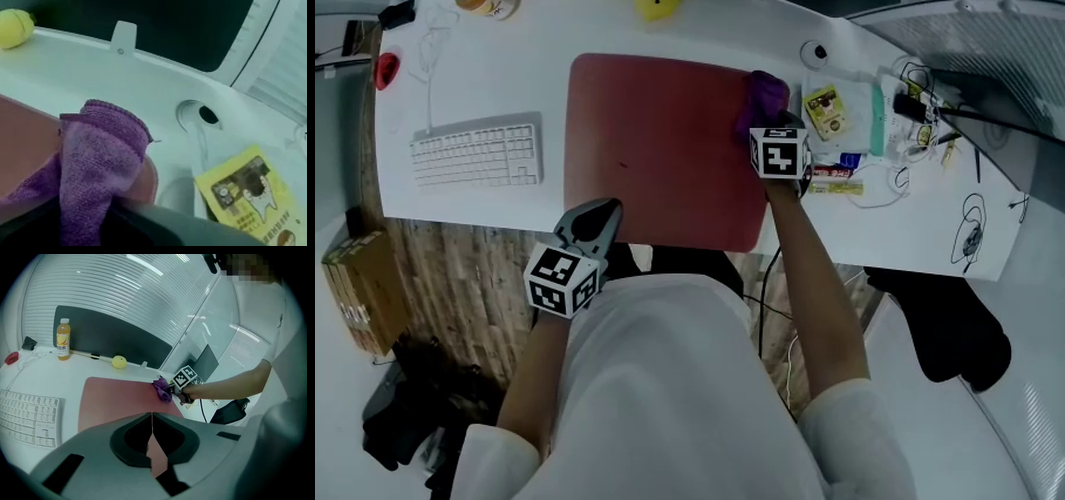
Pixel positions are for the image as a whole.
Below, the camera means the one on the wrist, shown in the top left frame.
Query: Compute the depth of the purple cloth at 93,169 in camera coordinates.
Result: The purple cloth at 93,169 sits about 8.1 centimeters away.
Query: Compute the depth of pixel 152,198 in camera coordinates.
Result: Pixel 152,198 sits about 13.6 centimeters away.
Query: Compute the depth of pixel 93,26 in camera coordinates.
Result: Pixel 93,26 sits about 24.1 centimeters away.
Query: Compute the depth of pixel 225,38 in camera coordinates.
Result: Pixel 225,38 sits about 23.9 centimeters away.
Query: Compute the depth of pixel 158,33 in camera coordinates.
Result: Pixel 158,33 sits about 24.4 centimeters away.
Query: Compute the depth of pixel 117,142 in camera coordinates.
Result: Pixel 117,142 sits about 9.2 centimeters away.
